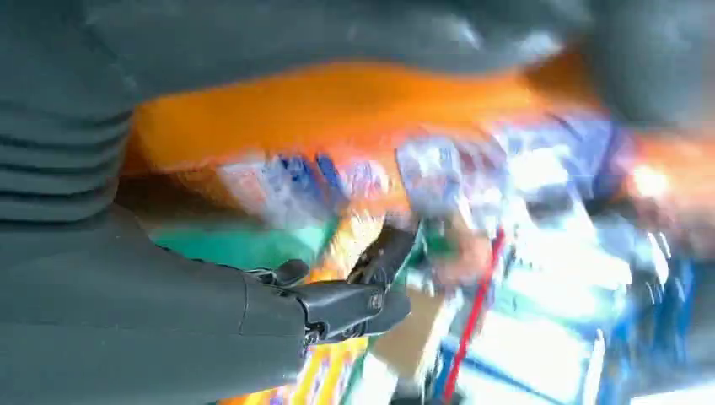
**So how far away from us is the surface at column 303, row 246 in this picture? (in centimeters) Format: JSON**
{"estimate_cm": 47.1}

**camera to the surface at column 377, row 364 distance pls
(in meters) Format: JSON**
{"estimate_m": 0.941}

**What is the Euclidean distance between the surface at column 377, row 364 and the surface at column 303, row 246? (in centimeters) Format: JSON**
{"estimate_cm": 60.4}

